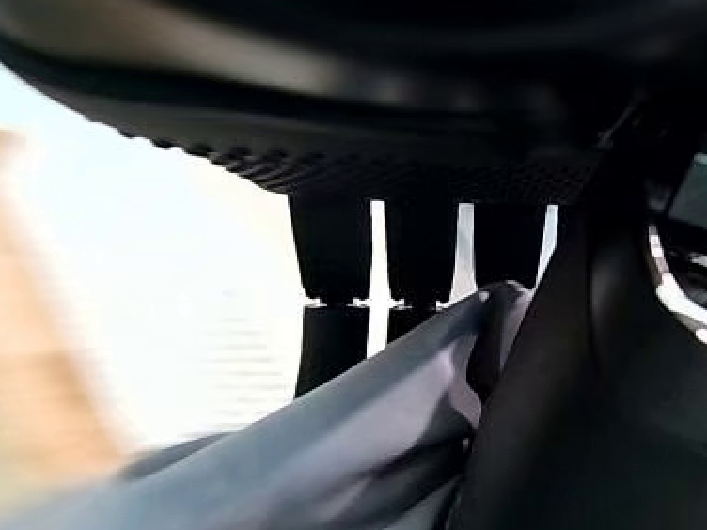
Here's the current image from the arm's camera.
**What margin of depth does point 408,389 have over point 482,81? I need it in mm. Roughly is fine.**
Around 32 mm

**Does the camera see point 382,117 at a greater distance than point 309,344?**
No

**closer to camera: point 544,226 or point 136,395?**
Point 544,226

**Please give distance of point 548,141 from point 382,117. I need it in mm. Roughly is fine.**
Around 19 mm

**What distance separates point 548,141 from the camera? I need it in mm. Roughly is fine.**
Around 64 mm

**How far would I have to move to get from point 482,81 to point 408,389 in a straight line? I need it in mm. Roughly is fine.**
Around 49 mm

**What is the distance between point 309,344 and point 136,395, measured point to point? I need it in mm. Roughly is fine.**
Around 391 mm

